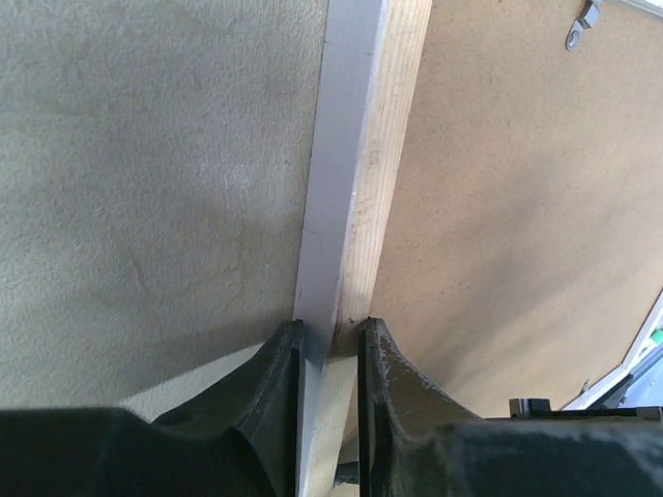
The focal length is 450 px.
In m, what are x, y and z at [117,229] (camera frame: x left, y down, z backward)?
(0.049, -0.004, -0.106)

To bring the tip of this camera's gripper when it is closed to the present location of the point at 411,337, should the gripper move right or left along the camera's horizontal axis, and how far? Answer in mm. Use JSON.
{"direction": "right", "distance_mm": 34}

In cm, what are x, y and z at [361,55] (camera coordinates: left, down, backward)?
(-0.7, -4.6, -10.6)

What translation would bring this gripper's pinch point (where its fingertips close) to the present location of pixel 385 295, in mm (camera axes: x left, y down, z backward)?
(-19, -9, -19)

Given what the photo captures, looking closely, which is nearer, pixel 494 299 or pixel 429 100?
pixel 429 100

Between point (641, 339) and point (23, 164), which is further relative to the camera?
point (641, 339)

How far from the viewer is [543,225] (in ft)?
0.71

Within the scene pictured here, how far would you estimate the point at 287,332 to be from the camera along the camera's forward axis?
0.13 meters

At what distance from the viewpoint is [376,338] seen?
120 mm

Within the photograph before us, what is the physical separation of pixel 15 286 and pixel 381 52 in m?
0.10

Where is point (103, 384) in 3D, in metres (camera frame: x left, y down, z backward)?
(0.061, 0.037, -0.123)

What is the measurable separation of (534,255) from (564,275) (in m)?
0.06

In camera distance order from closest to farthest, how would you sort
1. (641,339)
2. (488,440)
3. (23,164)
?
(488,440) → (23,164) → (641,339)

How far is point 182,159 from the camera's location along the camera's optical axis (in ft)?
0.35

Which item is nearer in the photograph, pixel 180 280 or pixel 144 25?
pixel 144 25

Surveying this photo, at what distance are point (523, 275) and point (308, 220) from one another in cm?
14.7

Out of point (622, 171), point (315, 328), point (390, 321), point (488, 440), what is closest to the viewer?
point (488, 440)

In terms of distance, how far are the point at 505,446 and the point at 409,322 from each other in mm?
157

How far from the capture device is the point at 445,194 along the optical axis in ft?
0.53

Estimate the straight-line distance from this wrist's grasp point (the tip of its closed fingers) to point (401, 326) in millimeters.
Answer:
45

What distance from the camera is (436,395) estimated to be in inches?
3.25

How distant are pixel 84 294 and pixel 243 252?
4.1cm

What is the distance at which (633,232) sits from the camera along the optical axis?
308mm

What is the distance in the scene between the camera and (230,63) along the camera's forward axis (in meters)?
0.10

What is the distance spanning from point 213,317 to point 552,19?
15.3 cm

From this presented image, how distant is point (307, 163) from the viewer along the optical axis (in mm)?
127

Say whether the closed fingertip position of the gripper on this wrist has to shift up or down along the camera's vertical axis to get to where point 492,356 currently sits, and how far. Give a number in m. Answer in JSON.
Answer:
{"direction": "down", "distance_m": 0.037}
